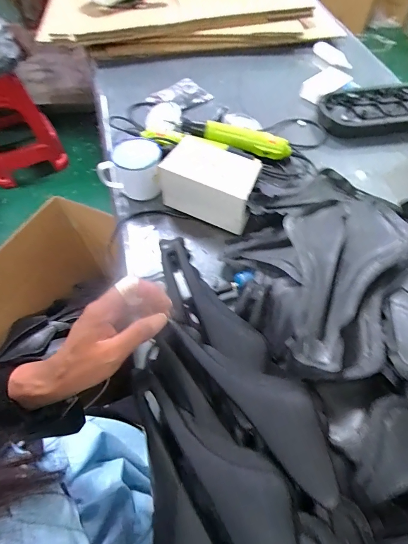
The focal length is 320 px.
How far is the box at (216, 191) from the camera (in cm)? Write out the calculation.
Endpoints: (159, 164), (248, 198)
Physical size ≈ 17.3 cm
Size in pixels = sqrt((248 - 159)^2 + (198 - 164)^2) = 95 px
Distance = focal length * physical size / size in pixels = 320 * 17.3 / 95 = 58.3 cm
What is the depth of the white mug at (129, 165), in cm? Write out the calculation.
Endpoints: (96, 169), (157, 169)
Physical size ≈ 11.5 cm
Size in pixels = 157 - 96 = 61 px
Distance = focal length * physical size / size in pixels = 320 * 11.5 / 61 = 60.3 cm
